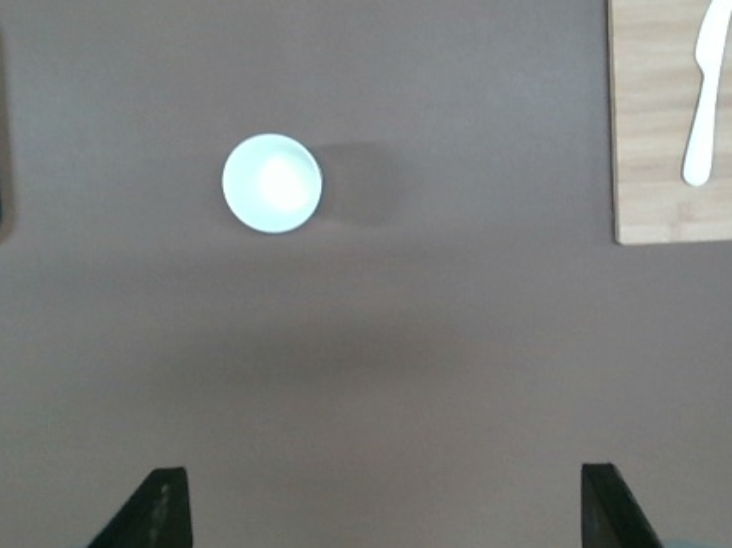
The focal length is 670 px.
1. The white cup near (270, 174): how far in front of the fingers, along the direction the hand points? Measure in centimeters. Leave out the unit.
39.6
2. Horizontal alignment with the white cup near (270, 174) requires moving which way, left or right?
left
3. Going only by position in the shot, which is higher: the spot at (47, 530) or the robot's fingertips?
the robot's fingertips
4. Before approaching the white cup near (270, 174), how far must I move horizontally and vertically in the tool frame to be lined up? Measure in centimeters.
left: 11.6; up: 6.3
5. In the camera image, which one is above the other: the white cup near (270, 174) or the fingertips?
the white cup near (270, 174)
